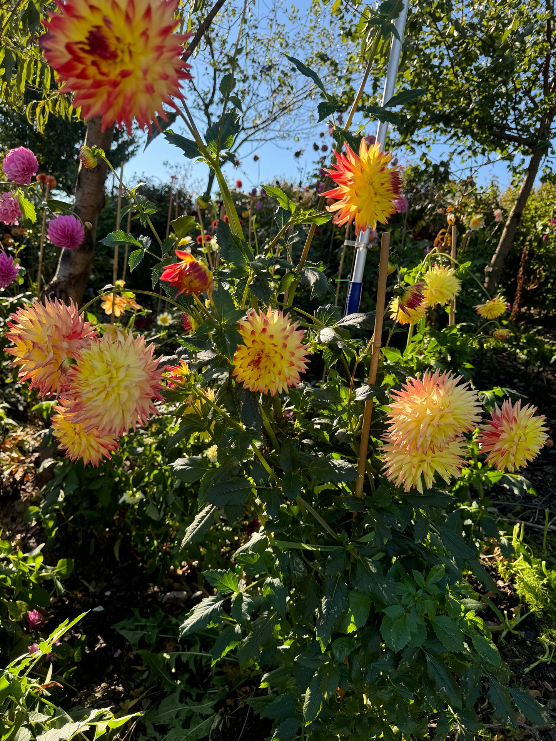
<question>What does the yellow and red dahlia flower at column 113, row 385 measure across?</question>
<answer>Around 124 mm, I'd say.</answer>
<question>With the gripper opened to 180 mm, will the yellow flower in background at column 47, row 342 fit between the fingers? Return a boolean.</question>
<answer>true</answer>
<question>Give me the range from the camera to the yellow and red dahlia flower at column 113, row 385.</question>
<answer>The yellow and red dahlia flower at column 113, row 385 sits about 744 mm away.</answer>
